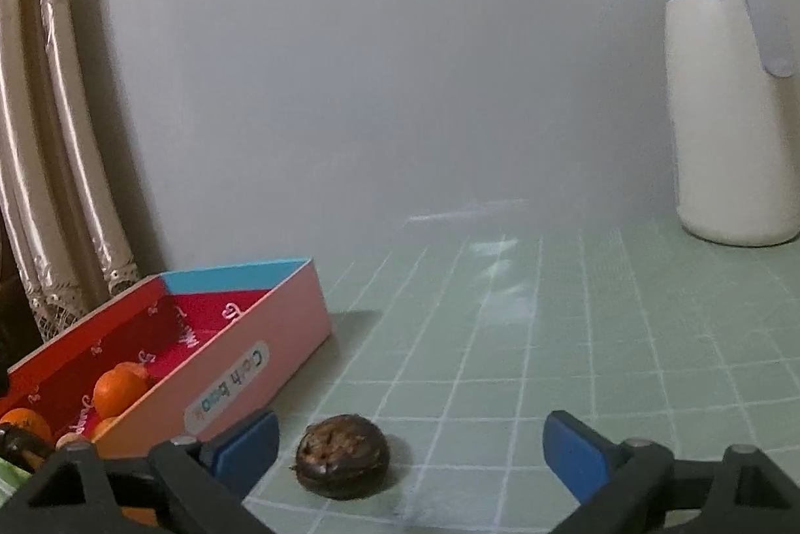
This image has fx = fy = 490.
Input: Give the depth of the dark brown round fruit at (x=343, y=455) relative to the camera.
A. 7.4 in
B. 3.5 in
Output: A
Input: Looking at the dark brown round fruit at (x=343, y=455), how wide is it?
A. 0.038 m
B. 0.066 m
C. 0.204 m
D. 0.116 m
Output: A
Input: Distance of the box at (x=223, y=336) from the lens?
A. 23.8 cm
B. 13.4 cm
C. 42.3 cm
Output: A
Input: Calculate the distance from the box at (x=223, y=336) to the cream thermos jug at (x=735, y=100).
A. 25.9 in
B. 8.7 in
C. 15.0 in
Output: C
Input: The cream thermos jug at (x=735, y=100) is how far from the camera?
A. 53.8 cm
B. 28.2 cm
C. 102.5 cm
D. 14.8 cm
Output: B
